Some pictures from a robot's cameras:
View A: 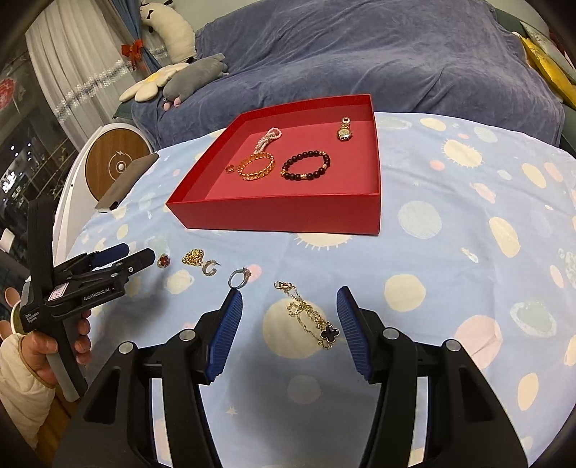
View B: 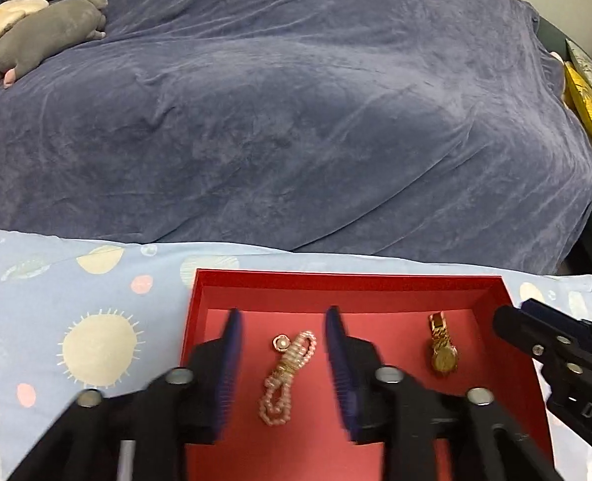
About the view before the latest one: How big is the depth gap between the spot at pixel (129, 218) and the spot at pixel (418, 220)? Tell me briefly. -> Roughly 6.6 in farther from the camera.
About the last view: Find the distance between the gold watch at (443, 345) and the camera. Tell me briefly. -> Maybe 8.5 in.
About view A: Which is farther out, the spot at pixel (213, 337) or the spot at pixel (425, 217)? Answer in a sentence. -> The spot at pixel (425, 217) is deeper.
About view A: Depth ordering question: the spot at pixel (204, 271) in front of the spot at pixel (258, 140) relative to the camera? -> Yes.
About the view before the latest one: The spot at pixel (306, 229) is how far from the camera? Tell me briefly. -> Looks like 8.3 in.
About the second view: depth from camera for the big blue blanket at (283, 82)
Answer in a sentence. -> I'd estimate 22.2 in.
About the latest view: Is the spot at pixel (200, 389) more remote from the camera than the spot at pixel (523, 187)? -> No.
